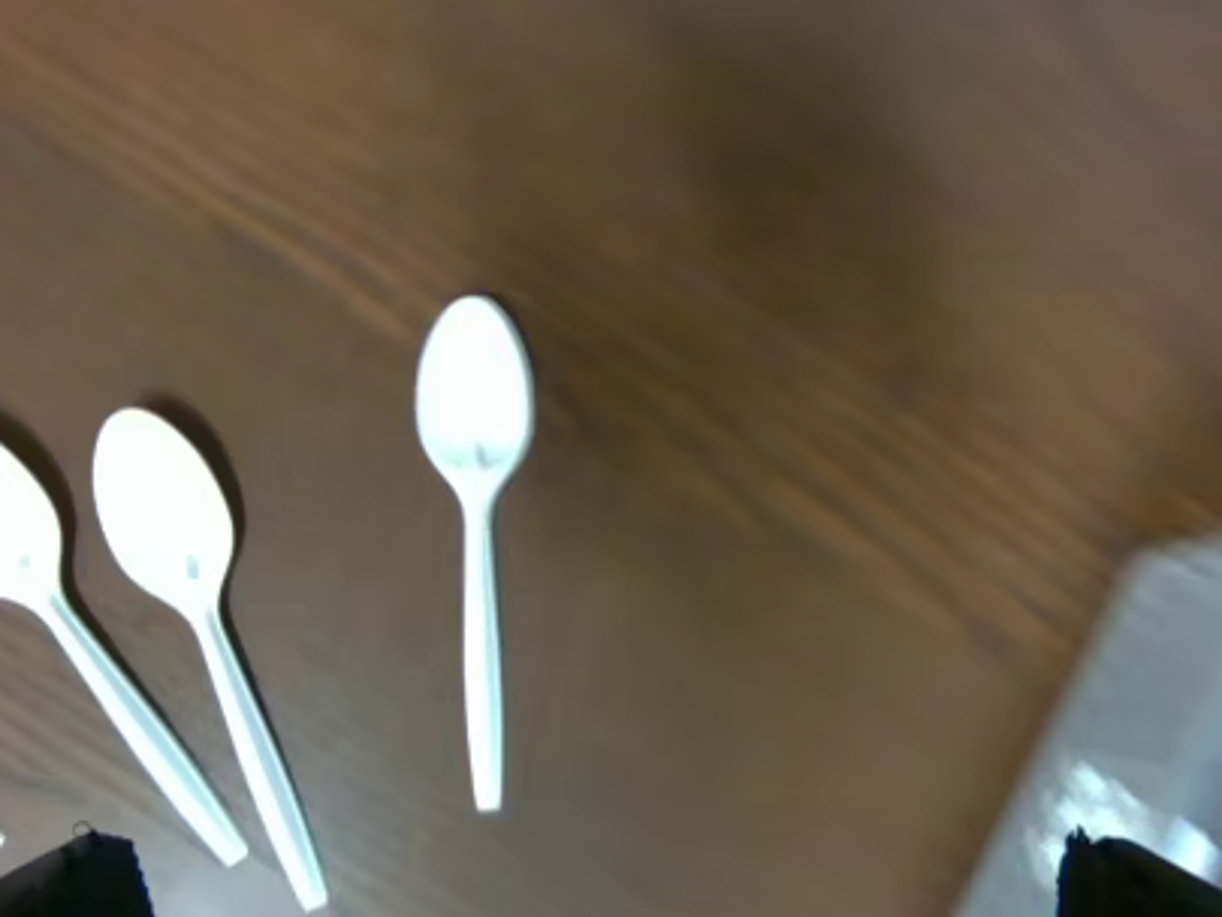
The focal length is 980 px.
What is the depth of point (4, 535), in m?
0.303
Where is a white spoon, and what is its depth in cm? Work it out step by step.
Location: (475, 375)
Edge pixels: (475, 297), (475, 797)
Span in pixels = 797 − 297 = 500 px
True span ≈ 16.6 cm
Distance from the camera = focal length × true span / span in pixels = 980 × 16.6 / 500 = 32.5 cm
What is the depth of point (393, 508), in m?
0.329
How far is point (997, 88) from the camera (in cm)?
37.3
